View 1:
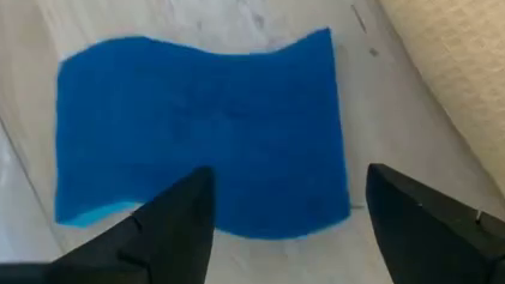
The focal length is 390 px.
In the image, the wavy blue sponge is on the left.
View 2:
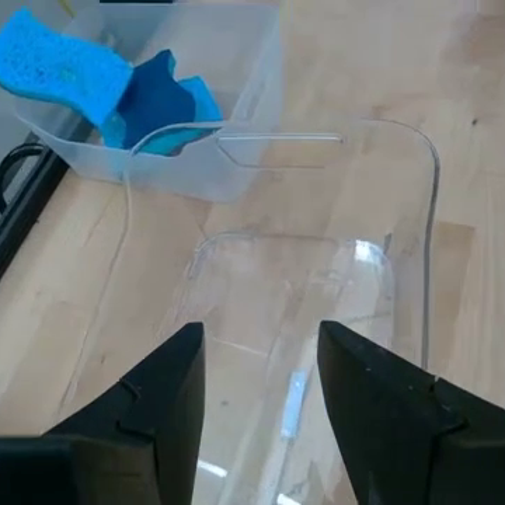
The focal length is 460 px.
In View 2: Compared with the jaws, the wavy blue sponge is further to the left in the image.
